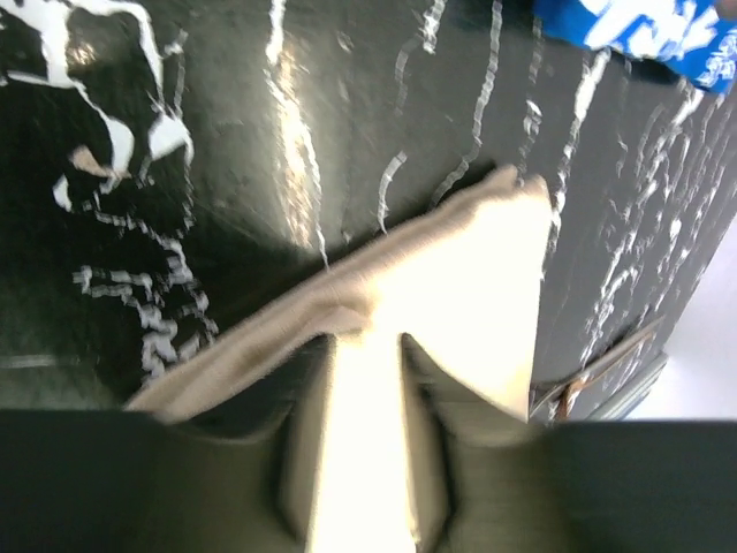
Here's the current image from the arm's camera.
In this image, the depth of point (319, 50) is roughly 4.3 in.
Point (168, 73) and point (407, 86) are 2.7 in apart.
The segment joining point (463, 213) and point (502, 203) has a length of 0.8 in.
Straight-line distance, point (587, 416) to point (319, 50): 20.3 in.
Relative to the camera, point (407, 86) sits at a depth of 5.2 in.
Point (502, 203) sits 6.9 in from the camera.
